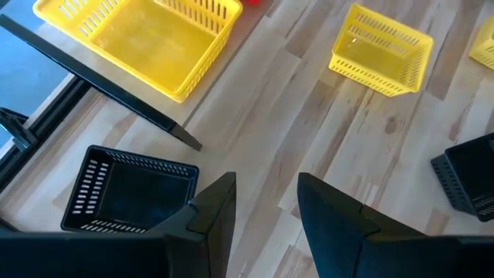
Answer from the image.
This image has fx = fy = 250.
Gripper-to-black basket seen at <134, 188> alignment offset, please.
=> left: 0.185m, down: 0.143m
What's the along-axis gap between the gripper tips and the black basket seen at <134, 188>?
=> about 0.236m
